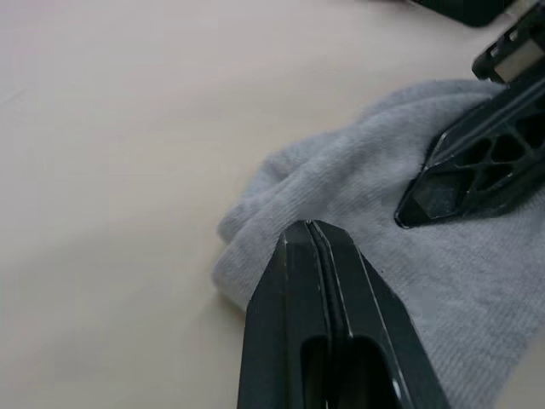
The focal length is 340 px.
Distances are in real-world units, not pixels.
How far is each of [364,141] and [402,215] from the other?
0.086ft

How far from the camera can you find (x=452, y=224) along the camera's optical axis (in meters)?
0.107

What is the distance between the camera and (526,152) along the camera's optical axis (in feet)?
0.332

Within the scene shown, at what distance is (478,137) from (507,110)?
1.3 centimetres

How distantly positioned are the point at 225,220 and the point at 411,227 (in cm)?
6.0

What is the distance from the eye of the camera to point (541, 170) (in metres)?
0.104

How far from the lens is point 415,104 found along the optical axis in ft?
0.370

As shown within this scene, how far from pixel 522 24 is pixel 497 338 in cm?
12.0

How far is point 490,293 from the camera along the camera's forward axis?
8.9cm

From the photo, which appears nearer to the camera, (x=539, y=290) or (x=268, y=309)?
(x=268, y=309)

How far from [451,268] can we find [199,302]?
80 mm

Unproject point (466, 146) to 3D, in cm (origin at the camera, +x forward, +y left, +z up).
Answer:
(10.2, -6.0, 1.7)

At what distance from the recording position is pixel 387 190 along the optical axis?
10.5 centimetres

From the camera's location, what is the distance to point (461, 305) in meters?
0.086

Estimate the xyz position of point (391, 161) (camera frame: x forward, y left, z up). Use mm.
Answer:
(108, -39, 14)

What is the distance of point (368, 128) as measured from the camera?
108 mm

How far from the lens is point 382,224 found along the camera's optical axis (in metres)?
0.104

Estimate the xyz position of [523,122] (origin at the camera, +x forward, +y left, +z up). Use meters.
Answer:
(0.103, -0.079, 0.025)

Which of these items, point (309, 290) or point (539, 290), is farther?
point (539, 290)

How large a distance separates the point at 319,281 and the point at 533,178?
3.41 inches

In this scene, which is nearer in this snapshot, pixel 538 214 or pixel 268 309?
pixel 268 309
